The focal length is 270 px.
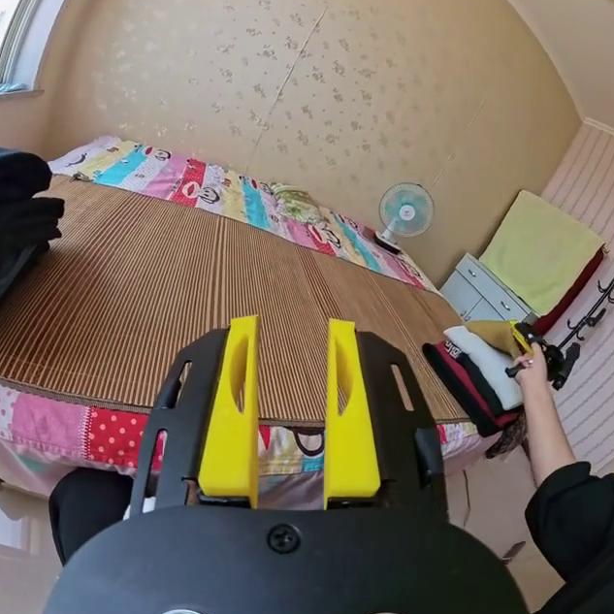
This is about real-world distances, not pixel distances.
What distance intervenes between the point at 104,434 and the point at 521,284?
11.406 feet

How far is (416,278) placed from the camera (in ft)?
6.88

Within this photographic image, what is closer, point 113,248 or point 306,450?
point 306,450

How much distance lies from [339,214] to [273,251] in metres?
1.41

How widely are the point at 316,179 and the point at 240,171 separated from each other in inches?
25.71

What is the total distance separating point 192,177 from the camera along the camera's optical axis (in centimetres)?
157.7

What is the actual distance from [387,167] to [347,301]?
1714mm

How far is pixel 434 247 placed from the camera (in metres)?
2.93

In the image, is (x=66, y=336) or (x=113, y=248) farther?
(x=113, y=248)

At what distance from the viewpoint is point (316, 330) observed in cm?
96.1

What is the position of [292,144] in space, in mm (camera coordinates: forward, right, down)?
(2016, -108, -1321)

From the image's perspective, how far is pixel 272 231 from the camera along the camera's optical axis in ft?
4.94

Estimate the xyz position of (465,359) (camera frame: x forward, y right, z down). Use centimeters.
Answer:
(110.4, 71.2, 22.5)

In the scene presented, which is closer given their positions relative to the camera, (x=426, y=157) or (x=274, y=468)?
(x=274, y=468)

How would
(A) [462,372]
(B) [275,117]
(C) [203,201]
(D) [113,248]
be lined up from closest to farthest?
(D) [113,248] < (A) [462,372] < (C) [203,201] < (B) [275,117]

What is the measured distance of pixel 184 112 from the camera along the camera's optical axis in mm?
1660

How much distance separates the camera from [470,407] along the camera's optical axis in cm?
100.6

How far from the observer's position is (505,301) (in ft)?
8.26

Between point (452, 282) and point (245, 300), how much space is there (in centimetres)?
297.0

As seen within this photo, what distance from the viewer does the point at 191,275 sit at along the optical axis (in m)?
0.86

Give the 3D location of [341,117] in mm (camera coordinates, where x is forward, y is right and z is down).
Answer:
(1943, 293, -1543)

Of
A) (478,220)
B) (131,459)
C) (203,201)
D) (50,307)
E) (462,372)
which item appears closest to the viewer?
(131,459)

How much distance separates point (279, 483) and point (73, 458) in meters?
0.46
